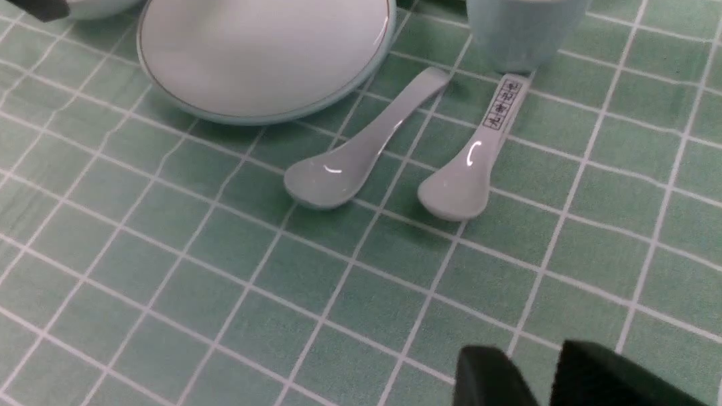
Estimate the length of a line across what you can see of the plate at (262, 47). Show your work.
Physical size ≈ 17.3 cm
Edges: (139, 51), (387, 51)
Size in the image = 387 − 139 = 248 px
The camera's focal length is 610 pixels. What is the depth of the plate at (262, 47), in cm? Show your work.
Depth = focal length × physical size / size in the image = 610 × 17.3 / 248 = 42.6 cm
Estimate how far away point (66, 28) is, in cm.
47.9
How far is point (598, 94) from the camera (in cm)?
38.8
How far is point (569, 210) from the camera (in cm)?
35.4
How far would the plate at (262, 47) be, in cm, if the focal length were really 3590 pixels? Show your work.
Depth = focal length × physical size / size in the image = 3590 × 17.3 / 248 = 250.4 cm
